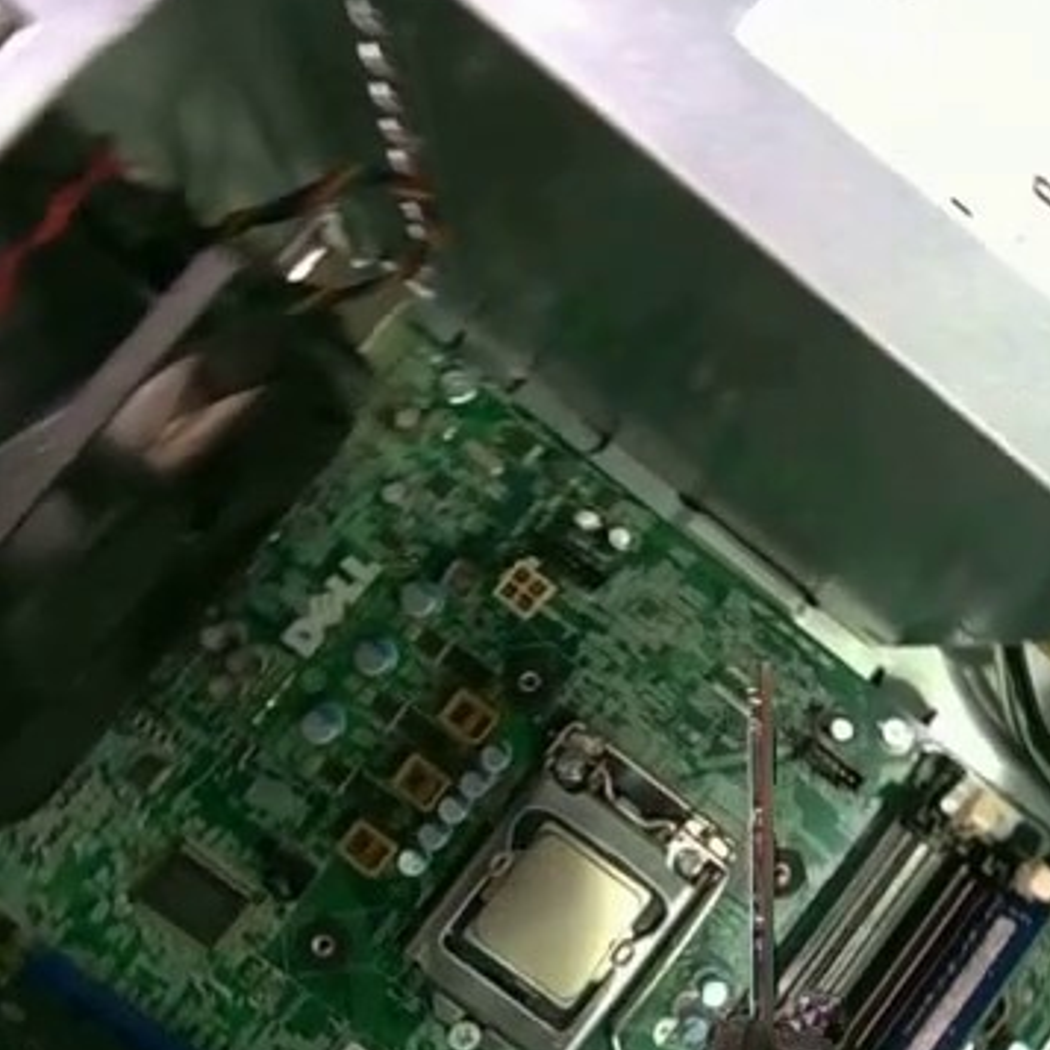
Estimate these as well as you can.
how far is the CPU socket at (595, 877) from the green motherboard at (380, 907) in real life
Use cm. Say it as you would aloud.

five centimetres

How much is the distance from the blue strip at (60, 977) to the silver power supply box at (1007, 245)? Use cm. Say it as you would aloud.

twenty-four centimetres

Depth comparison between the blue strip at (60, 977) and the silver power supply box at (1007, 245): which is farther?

the blue strip

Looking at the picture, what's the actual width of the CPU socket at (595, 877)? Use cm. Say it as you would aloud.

seven centimetres

